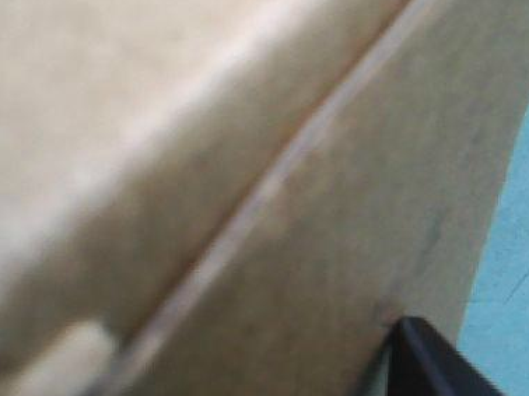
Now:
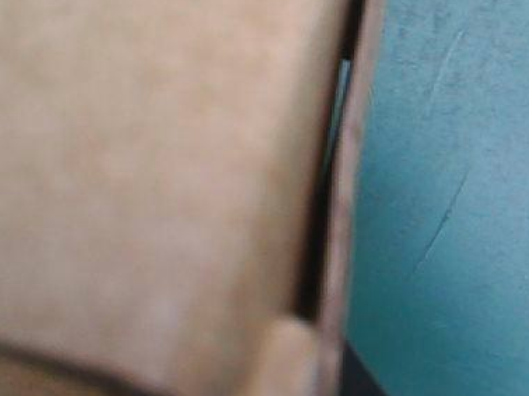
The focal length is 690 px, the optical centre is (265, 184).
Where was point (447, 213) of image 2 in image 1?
out of view
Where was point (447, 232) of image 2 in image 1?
out of view
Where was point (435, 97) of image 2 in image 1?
out of view
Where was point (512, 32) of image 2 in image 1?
out of view
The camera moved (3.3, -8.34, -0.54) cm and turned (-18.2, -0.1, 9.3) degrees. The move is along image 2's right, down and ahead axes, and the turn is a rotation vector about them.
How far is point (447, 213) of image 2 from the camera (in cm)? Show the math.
In image 1: out of view, so can't triangulate
Depth ≈ 23.7 cm
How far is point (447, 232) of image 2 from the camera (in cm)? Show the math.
In image 1: out of view, so can't triangulate
Depth ≈ 23.6 cm
